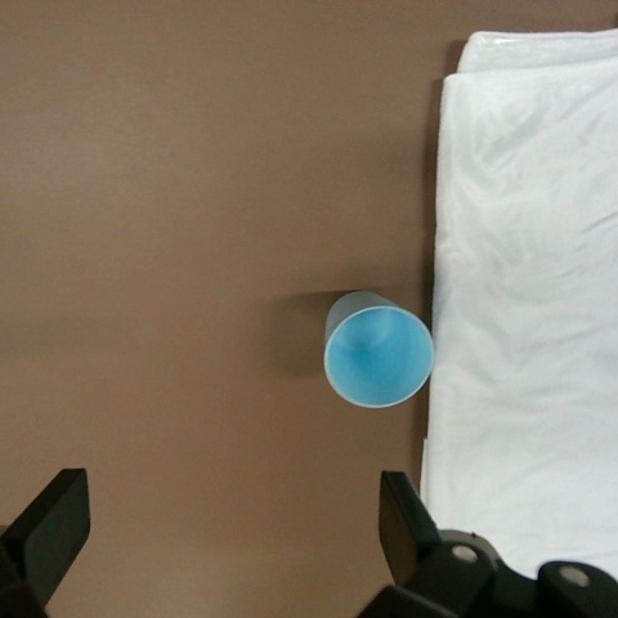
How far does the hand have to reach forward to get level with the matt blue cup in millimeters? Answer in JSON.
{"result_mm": 262}

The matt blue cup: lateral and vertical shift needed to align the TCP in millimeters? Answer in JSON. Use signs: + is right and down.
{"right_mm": 105, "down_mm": -14}

